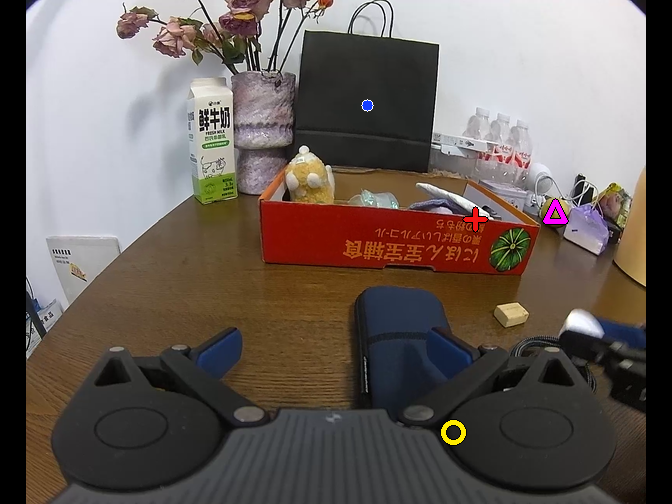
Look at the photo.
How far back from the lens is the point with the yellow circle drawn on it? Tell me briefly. Somewhere near 5 cm.
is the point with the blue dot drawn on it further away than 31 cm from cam yes
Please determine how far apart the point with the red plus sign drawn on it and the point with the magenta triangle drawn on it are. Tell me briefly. Straight line: 40 cm.
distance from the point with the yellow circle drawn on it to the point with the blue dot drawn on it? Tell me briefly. Around 52 cm.
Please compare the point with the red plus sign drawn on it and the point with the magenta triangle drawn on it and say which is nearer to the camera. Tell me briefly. The point with the red plus sign drawn on it is nearer the lens.
